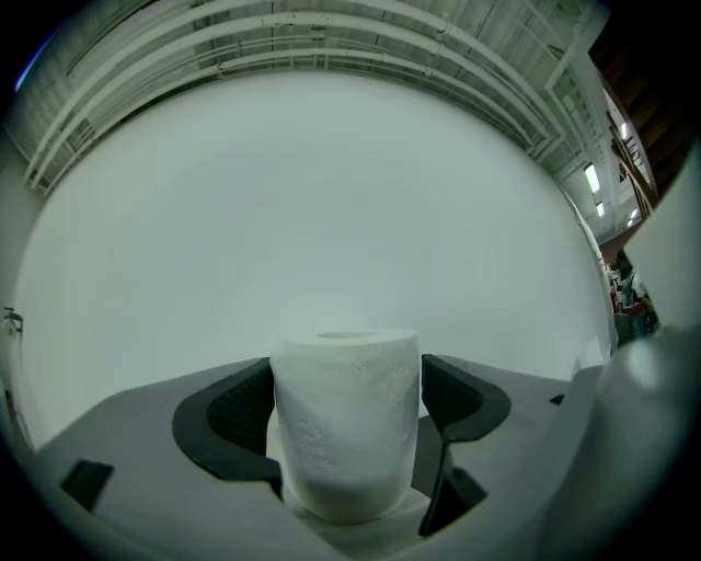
Find the depth of the point at (229, 306). Reply in plain English. About 14.5 centimeters from the camera.
what is distance of the point at (297, 391) to the camera
Reply in plain English. I'd estimate 8.8 centimeters.
What's the depth of the point at (207, 209) in this frame? Reply in plain English. Approximately 17.2 centimeters.
Tell me the distance between the camera and the point at (265, 371). Reply in plain English. Its depth is about 9.1 centimeters.
how far is the point at (297, 391) from the point at (207, 209) in real life
Reply in plain English. Around 24.4 centimeters.
At what distance from the camera does the point at (484, 308) appear? Reply in plain English. Looks like 19.5 centimeters.
What's the z-distance of the point at (466, 233) from the camera? Reply in plain English. Roughly 23.1 centimeters.
